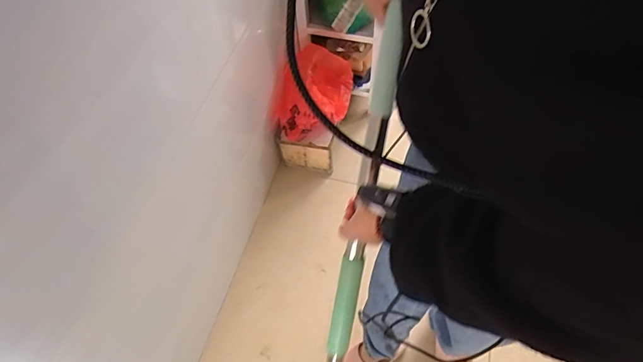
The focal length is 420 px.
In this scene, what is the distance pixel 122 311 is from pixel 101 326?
0.197 feet

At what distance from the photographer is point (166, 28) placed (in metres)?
0.759

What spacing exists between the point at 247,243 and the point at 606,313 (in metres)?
1.231

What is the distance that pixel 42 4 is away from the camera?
0.530m

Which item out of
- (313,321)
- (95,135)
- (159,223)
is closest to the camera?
(95,135)

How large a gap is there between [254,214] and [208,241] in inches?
11.85

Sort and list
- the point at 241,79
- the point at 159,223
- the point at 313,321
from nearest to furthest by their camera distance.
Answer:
the point at 159,223
the point at 241,79
the point at 313,321

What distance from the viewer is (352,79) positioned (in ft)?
4.795

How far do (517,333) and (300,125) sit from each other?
1099 mm

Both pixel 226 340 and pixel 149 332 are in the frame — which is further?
pixel 226 340

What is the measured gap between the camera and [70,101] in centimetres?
59.0

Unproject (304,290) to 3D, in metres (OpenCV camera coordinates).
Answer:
(-0.054, 0.344, 1.327)

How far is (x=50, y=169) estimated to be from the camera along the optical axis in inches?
23.10

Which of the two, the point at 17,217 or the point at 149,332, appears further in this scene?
the point at 149,332

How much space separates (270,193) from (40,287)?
0.929m

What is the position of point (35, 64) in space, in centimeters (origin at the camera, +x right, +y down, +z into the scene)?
(-36.0, -14.7, 53.2)

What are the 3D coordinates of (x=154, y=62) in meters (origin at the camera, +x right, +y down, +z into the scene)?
(-0.297, -0.210, 0.749)

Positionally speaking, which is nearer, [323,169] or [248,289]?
[248,289]

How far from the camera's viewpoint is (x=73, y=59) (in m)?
0.577

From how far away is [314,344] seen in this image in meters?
1.249

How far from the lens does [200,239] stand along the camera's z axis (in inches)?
42.89

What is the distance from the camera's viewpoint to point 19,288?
56.5 cm

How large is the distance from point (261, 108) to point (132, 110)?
2.016 ft
